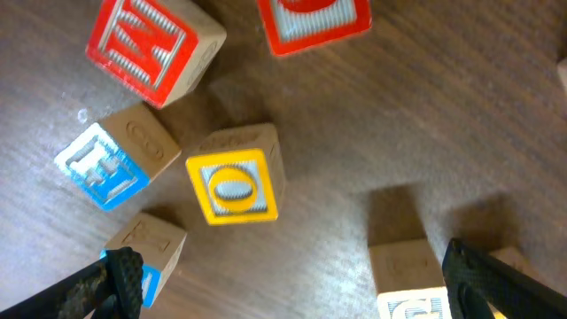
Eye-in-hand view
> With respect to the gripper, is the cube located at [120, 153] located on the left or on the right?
Hmm, left.
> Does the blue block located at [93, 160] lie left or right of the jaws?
I'm going with left.
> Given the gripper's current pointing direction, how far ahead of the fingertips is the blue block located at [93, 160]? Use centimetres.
Roughly 2.9 cm ahead of the tips.
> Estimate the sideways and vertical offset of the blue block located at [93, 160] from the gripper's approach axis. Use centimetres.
Shift 7.3 cm left and 2.3 cm up.
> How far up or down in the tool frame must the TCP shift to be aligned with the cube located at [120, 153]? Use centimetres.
The gripper should go 2.7 cm up.
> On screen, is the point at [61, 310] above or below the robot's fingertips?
The point at [61, 310] appears below the robot's fingertips in the image.
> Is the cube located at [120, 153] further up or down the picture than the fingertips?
The cube located at [120, 153] is further up in the picture.
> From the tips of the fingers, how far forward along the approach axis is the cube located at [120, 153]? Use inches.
About 1.1 in along the axis.
